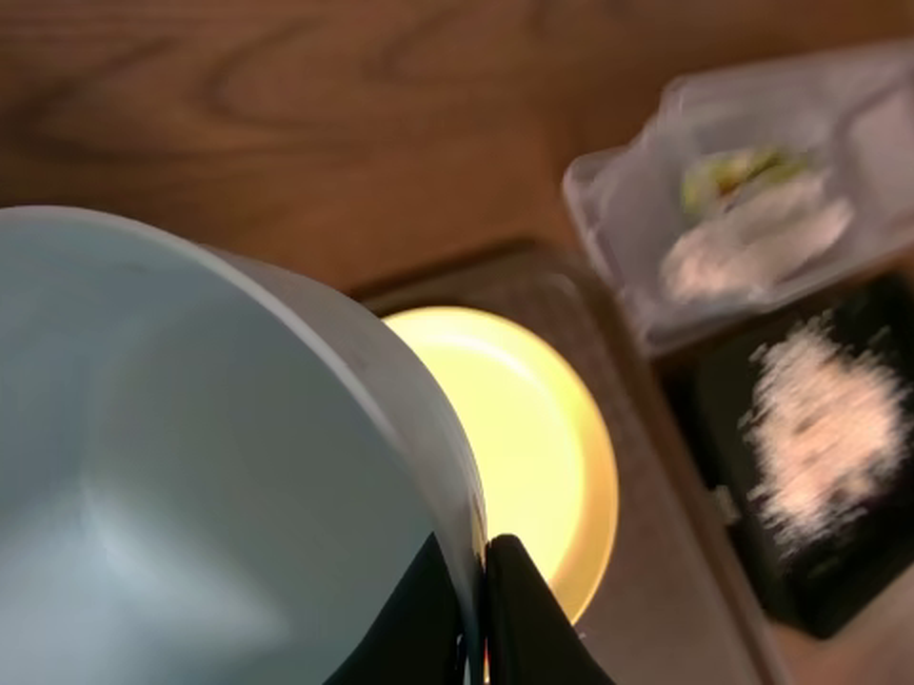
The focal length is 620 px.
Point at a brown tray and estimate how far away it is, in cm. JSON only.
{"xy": [673, 628], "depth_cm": 36.5}
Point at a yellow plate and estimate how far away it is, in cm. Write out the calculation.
Pixel: (520, 398)
Opposite edges: (464, 308), (597, 584)
Apparent size = √((597 − 464)² + (584 − 308)²) = 306 px
True size ≈ 16.6 cm
Depth = focal length × true size / apparent size = 620 × 16.6 / 306 = 33.6 cm
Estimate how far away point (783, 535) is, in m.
0.42
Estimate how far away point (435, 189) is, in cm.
37.8
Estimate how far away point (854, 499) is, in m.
0.45
